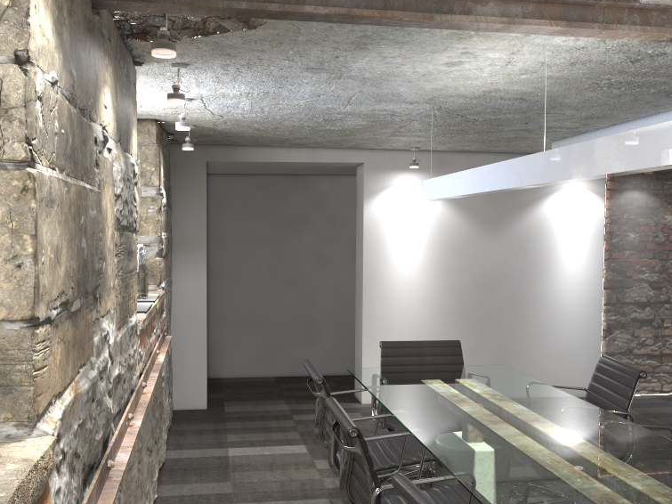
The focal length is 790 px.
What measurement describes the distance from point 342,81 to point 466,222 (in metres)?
3.30

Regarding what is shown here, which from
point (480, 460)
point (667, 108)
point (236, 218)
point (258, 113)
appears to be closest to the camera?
point (480, 460)

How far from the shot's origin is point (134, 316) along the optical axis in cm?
324

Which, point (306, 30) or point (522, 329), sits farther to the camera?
point (522, 329)

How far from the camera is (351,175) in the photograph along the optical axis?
7.98m

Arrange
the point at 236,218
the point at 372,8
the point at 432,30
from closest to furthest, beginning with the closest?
the point at 372,8, the point at 432,30, the point at 236,218

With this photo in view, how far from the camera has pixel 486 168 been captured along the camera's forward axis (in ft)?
11.0

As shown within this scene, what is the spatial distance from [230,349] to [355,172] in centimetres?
213

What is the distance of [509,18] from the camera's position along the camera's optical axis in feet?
7.62

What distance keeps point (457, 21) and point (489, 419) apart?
5.19 feet

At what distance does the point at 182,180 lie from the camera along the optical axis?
637cm

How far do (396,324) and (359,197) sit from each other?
3.74 feet

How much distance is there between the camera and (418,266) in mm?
6700

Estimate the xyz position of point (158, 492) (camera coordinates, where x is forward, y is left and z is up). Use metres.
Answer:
(4.36, 0.98, -1.34)

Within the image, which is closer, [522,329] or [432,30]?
[432,30]

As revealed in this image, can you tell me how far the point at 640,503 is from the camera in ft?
7.01

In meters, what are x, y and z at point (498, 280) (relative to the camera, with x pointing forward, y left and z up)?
(6.82, -1.42, -0.24)

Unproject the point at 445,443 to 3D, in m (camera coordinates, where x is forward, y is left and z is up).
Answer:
(2.76, -0.39, -0.68)

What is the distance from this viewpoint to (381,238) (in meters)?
6.64

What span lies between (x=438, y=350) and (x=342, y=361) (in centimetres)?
361

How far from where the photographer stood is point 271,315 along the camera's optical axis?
7.88 metres

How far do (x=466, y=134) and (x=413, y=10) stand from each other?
10.9 ft

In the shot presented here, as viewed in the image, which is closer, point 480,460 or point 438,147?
point 480,460
